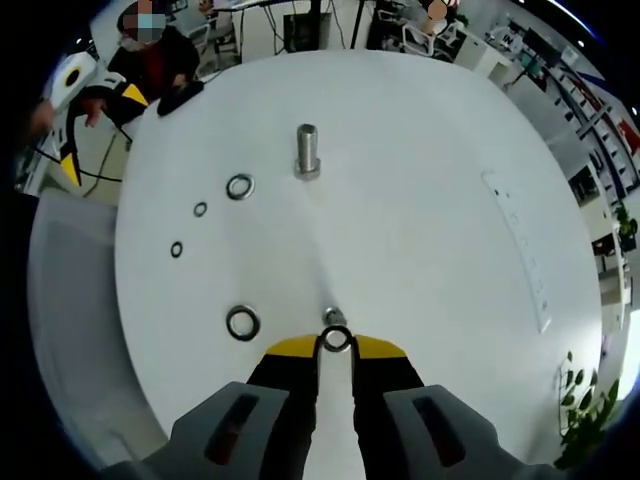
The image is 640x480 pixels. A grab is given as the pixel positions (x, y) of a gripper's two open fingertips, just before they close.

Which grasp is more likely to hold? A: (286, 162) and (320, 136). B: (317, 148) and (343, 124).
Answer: A

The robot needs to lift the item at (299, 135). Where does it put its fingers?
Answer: [[287, 151], [327, 150]]

